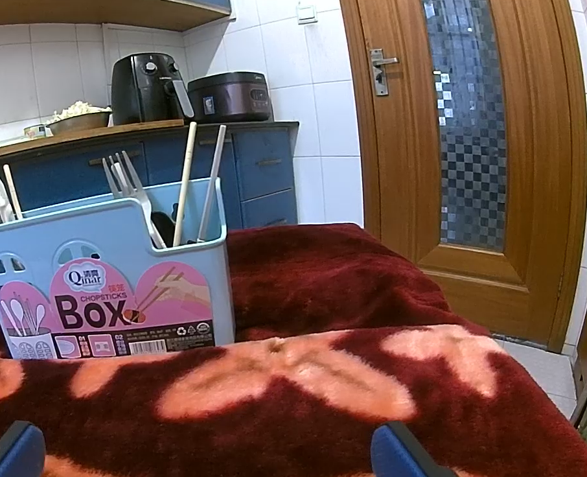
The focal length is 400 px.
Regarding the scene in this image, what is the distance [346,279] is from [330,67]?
4.298ft

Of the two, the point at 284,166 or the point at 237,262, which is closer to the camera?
the point at 237,262

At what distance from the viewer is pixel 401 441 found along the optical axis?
0.314 feet

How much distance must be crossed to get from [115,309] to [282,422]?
138 mm

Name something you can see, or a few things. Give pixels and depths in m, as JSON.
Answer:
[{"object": "wooden door", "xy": [450, 88], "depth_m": 1.271}]

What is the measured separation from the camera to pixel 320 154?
1.577 meters

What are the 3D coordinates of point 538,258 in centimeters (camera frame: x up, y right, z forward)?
(-2.7, 89.8, 124.6)

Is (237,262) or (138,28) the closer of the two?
(237,262)

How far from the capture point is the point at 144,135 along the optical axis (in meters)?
0.938

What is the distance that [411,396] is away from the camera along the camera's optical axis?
0.193 metres

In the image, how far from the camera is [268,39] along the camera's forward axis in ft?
5.005

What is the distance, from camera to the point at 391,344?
0.798 ft

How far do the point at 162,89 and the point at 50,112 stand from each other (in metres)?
0.408

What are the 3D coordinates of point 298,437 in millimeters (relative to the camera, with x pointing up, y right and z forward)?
(-91, 5, 168)

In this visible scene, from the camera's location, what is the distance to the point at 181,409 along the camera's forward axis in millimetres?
189

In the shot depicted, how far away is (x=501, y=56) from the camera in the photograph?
1.145 m

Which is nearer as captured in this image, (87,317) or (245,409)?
(245,409)

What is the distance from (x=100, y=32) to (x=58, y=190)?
95.4 centimetres
